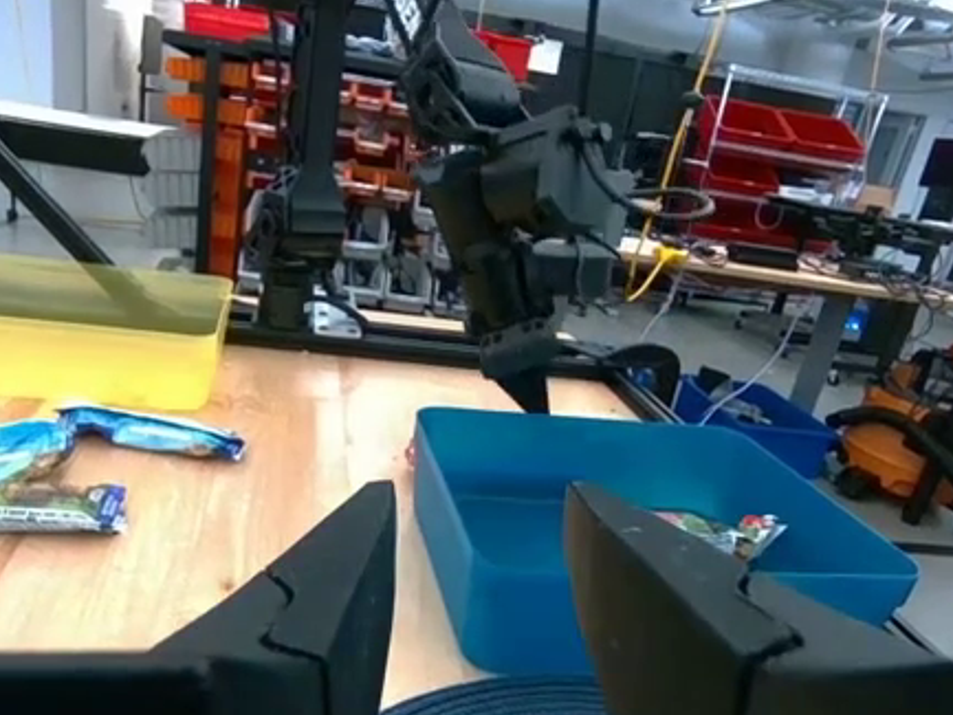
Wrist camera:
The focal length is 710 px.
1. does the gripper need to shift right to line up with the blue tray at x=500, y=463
yes
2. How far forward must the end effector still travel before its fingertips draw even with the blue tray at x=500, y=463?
0.368 m along the approach axis.
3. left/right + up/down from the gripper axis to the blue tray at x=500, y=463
Move 0.050 m to the right and 0.178 m down.
